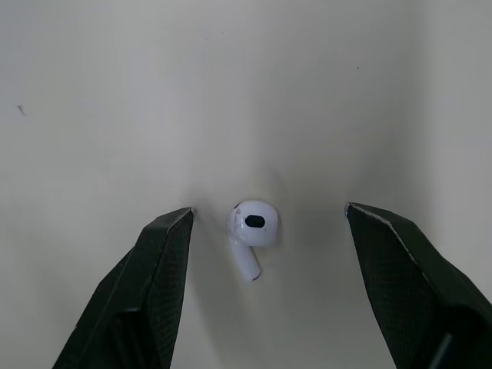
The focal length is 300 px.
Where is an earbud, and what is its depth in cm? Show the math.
Location: (254, 219)
Edges: (228, 240), (274, 240)
Span in the image = 274 - 228 = 46 px
Real span ≈ 1.6 cm
Distance = focal length * real span / span in the image = 300 * 1.6 / 46 = 10.4 cm
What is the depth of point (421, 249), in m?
0.067
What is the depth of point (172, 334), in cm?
7.7
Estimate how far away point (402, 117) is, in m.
0.096
